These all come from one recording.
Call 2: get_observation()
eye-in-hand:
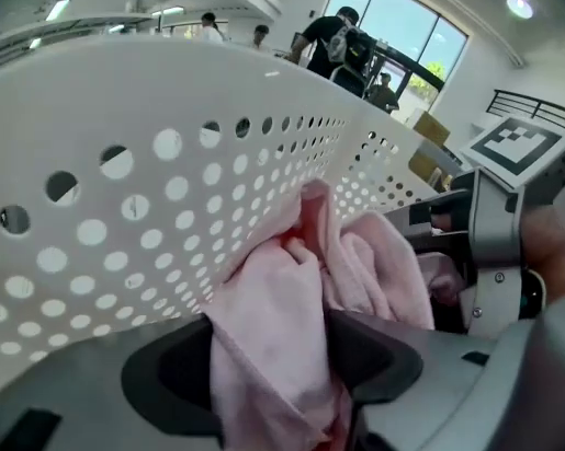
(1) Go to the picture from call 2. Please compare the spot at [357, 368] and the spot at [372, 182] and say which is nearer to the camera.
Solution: spot at [357, 368]
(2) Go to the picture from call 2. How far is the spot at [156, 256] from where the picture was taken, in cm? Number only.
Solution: 5
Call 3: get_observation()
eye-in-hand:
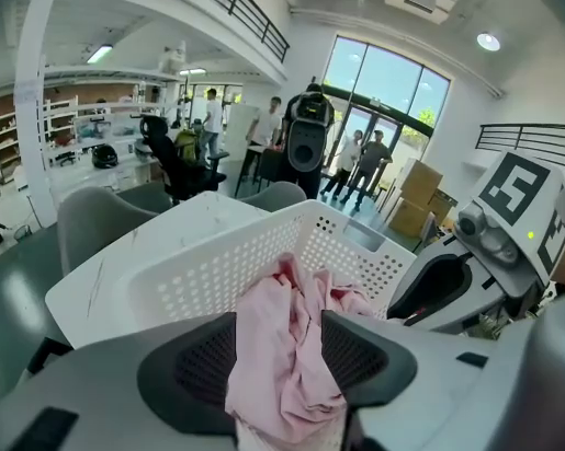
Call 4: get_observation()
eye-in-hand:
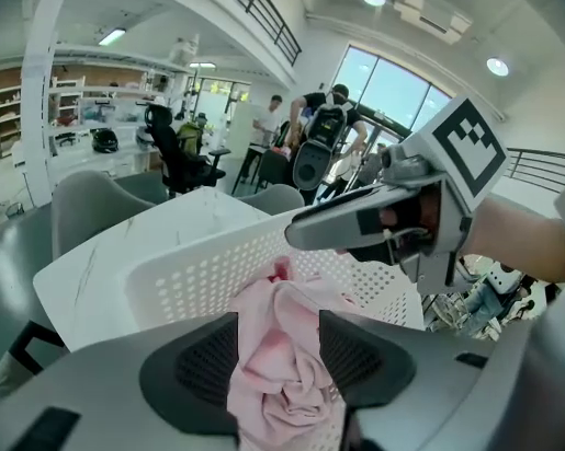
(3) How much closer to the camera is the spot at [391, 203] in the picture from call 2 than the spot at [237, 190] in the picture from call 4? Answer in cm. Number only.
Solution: 234
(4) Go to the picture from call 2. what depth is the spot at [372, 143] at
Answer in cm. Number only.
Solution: 15
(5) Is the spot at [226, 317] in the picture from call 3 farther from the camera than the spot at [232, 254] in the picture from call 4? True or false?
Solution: false
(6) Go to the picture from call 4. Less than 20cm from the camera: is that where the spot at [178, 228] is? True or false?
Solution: false
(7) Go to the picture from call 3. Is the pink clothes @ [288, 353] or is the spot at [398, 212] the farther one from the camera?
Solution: spot at [398, 212]
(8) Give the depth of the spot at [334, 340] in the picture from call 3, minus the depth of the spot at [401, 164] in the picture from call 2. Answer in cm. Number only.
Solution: -9
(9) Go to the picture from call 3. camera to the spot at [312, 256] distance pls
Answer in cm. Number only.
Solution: 39
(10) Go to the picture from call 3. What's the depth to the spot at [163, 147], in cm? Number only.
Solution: 113
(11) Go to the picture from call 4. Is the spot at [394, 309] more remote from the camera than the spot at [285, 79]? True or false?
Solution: false
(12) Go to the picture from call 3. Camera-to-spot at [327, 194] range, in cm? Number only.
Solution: 365
